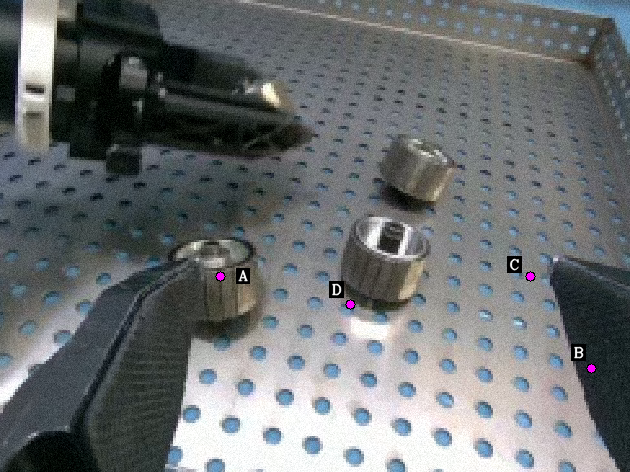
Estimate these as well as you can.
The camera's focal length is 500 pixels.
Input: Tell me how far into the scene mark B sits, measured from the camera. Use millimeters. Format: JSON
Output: {"estimate_mm": 87}
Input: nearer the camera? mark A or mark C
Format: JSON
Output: {"estimate": "mark A"}
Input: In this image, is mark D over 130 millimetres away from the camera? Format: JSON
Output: {"estimate": true}
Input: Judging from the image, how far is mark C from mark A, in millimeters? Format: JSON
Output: {"estimate_mm": 153}
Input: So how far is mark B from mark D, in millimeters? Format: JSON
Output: {"estimate_mm": 142}
